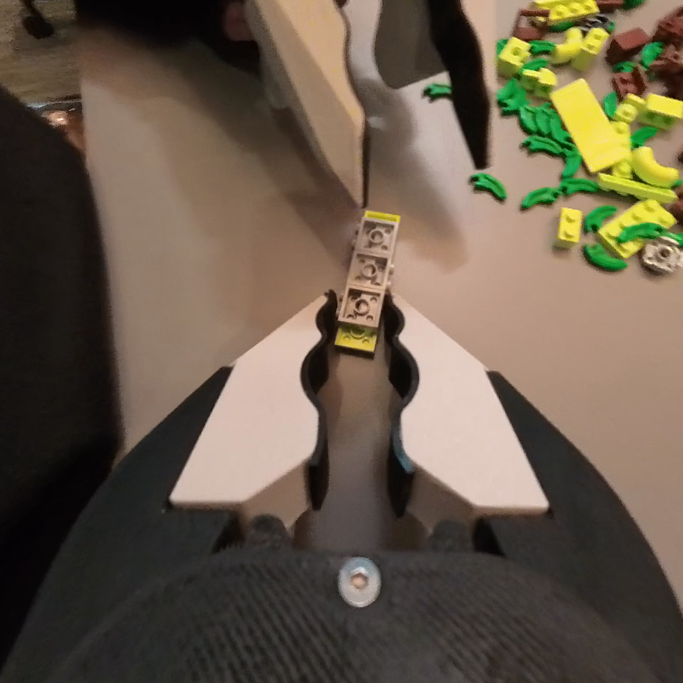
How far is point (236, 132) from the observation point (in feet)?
0.60

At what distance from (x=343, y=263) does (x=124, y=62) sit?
0.17 metres

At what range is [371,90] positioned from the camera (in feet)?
0.60

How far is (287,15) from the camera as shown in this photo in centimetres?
9.6

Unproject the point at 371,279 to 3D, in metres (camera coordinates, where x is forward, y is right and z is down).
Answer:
(0.149, 0.013, -0.026)

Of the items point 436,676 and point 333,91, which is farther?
point 333,91

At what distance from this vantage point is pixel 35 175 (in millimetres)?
162

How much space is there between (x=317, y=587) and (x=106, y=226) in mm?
186

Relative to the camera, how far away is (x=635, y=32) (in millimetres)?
171

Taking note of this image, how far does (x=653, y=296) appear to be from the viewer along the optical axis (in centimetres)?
14.9

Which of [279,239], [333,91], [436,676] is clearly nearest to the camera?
[436,676]

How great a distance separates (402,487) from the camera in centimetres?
7.7

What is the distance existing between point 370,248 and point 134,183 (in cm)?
12.1

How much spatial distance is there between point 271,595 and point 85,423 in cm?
12.3

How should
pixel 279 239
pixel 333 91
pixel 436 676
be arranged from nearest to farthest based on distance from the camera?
pixel 436 676
pixel 333 91
pixel 279 239

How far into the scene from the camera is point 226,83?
7.55 inches

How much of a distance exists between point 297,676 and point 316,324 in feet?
0.27

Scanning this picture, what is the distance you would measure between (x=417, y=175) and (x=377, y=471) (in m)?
0.14

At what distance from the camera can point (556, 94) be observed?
172 mm

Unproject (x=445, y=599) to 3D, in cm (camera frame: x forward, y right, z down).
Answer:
(4.9, 1.4, 3.4)

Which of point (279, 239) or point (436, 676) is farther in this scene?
point (279, 239)

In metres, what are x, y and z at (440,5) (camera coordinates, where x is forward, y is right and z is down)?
(0.120, 0.034, -0.116)
